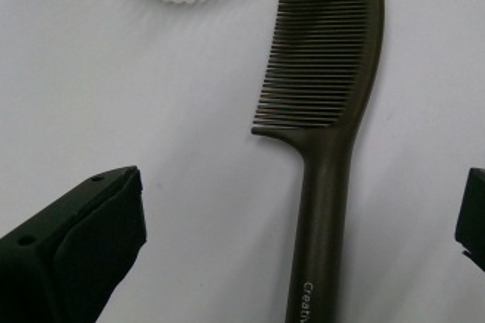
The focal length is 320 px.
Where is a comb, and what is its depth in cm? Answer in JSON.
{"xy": [325, 52], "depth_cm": 14.9}
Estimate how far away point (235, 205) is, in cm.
14.6
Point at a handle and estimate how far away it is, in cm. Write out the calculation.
Location: (314, 283)
Edge pixels: (295, 250), (341, 255)
Size in pixels = √((341 − 295)² + (255 − 250)²) = 46 px
Actual size ≈ 1.8 cm
Distance = focal length × actual size / size in pixels = 320 × 1.8 / 46 = 12.5 cm
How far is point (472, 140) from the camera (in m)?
0.137
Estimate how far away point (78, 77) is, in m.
0.173
